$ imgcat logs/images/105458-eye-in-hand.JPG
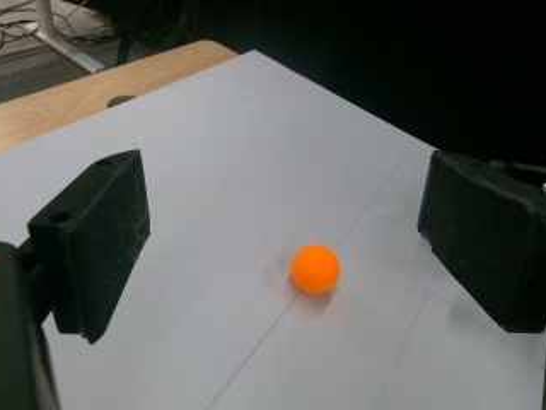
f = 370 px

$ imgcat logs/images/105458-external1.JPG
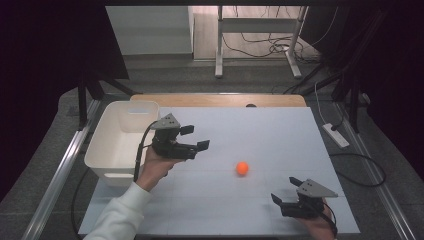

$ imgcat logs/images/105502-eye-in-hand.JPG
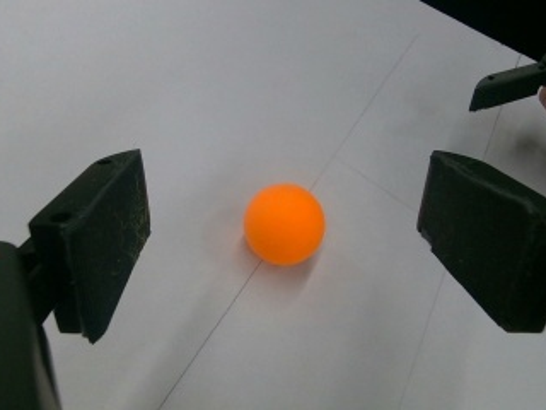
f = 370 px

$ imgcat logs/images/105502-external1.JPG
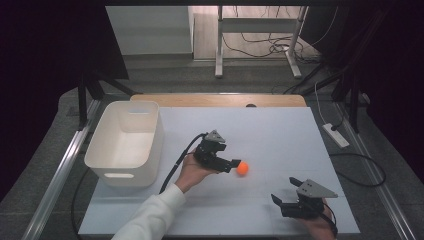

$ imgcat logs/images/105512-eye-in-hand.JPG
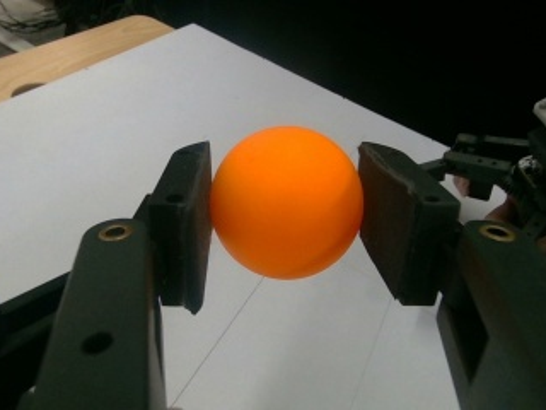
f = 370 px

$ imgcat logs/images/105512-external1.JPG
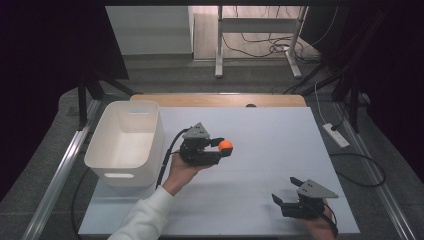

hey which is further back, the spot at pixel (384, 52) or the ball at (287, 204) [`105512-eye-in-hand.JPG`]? spot at pixel (384, 52)
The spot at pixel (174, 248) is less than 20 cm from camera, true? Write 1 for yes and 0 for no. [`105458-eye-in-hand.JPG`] 0
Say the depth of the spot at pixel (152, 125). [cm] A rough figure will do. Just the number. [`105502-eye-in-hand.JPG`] 22
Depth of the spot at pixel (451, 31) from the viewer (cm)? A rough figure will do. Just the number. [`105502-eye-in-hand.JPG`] 36
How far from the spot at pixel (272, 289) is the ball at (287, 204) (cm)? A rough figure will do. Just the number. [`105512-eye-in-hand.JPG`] 20
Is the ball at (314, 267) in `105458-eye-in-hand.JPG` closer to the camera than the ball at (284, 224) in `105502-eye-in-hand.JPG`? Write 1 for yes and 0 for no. 0
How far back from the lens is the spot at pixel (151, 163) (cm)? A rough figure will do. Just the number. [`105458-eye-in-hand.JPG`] 38
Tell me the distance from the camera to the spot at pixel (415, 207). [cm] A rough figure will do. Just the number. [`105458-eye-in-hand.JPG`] 43
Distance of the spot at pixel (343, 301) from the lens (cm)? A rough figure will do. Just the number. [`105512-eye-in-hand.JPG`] 28
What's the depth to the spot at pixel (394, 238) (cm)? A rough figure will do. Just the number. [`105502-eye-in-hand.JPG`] 22
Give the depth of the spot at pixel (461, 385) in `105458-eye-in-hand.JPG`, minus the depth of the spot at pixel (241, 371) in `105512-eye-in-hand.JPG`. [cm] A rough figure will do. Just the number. 6
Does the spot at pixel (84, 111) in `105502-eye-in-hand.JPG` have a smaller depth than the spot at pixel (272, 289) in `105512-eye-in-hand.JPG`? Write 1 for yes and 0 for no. 1
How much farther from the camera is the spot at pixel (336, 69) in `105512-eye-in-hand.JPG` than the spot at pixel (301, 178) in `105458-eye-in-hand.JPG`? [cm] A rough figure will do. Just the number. 76
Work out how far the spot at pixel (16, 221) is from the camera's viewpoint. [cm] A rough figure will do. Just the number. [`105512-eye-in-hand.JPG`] 26
